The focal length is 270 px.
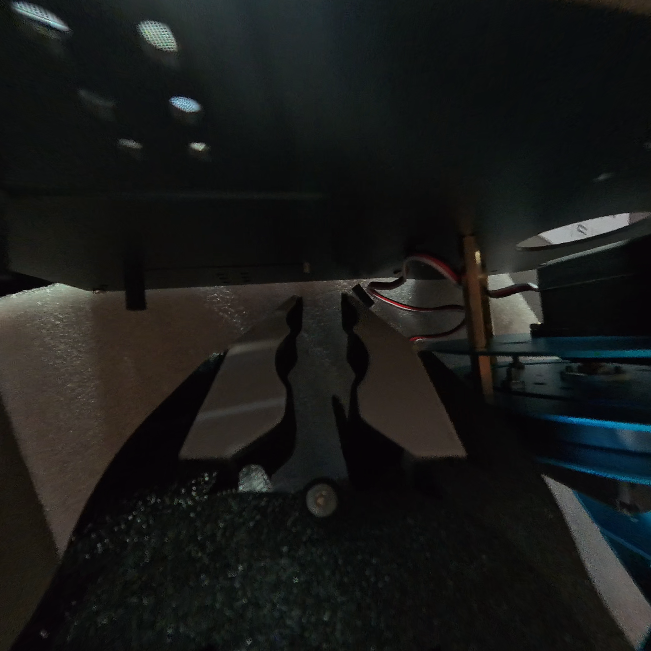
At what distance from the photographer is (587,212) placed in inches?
3.29

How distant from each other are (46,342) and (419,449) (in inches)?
6.17

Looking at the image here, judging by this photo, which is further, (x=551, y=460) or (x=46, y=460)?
(x=46, y=460)

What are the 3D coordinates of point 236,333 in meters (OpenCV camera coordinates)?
(-0.046, 0.004, 0.141)

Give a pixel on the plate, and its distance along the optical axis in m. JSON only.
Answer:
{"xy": [352, 105], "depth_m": 0.041}

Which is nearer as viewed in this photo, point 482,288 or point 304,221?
point 304,221

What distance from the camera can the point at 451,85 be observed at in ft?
0.12

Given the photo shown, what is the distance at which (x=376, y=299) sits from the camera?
0.17 meters

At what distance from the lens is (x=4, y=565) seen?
0.10 metres

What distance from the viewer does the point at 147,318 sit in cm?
13.4

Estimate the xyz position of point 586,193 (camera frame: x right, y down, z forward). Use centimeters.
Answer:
(6.8, -3.4, 7.1)

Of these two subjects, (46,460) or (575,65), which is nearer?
(575,65)

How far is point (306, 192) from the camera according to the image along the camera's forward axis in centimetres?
6.2

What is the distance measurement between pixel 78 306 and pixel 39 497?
0.08 metres

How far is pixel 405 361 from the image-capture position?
9.0cm

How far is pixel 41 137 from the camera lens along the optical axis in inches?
1.65

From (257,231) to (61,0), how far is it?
5.2cm
